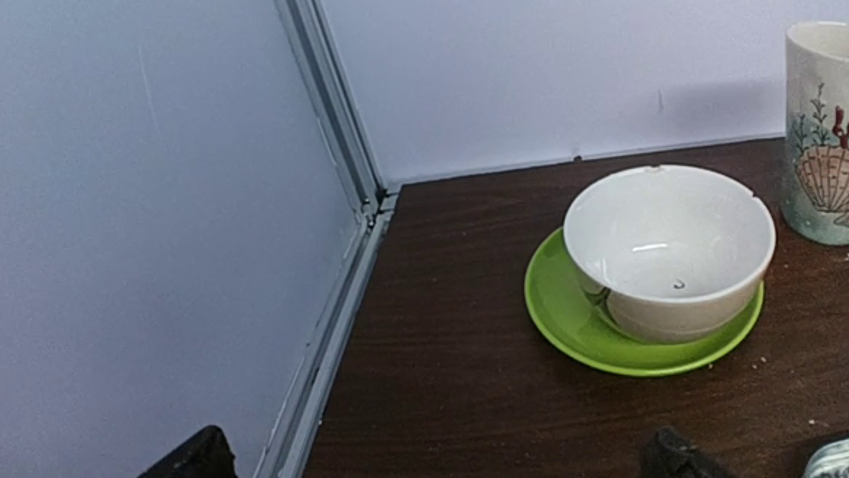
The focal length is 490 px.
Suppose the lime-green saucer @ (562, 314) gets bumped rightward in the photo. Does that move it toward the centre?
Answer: no
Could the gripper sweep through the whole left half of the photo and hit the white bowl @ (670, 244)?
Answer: no
